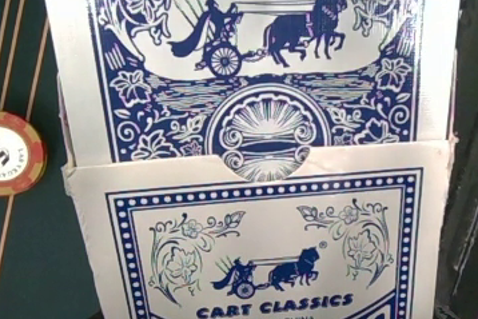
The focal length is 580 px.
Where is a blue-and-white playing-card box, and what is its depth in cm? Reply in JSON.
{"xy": [246, 63], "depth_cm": 9.1}
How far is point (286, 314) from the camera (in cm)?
10.9
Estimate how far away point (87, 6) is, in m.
0.085
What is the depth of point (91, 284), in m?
0.315
